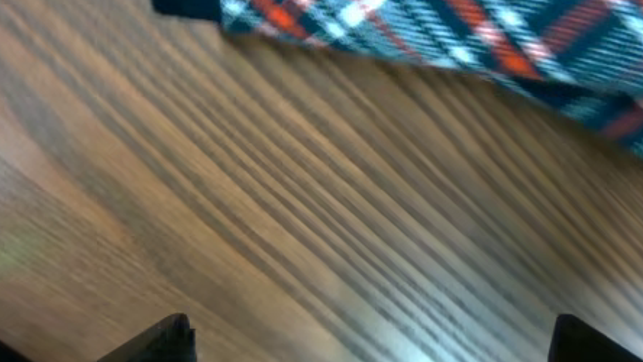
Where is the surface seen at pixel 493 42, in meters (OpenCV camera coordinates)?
(0.046, -0.037, 0.120)

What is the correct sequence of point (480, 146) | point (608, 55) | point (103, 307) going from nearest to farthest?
point (608, 55) < point (480, 146) < point (103, 307)

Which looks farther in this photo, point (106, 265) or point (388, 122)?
point (106, 265)

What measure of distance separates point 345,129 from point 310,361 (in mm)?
109

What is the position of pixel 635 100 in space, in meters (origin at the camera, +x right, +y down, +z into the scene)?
(0.092, -0.024, 0.127)

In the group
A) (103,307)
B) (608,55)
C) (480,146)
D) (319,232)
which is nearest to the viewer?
(608,55)

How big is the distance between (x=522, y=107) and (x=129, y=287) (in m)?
0.177

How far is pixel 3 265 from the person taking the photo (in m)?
0.217

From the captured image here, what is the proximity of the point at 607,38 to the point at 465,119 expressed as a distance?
6.0cm

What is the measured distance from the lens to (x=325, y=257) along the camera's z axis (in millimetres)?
194

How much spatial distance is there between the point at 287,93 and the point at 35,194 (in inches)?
4.43

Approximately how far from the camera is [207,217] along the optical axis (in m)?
0.195

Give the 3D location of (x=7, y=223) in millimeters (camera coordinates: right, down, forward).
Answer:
(-128, 17, 209)

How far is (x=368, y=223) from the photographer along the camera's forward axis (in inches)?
7.32

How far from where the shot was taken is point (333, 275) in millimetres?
197

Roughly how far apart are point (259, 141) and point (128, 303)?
9.8cm

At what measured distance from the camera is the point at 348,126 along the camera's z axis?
0.567ft

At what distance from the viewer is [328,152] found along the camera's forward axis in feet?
0.583

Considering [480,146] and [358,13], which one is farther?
[480,146]

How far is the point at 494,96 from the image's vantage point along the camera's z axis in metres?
0.161

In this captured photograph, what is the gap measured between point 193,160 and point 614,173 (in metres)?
0.160

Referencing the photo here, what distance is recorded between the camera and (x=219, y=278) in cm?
20.5

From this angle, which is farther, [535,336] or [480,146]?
[535,336]
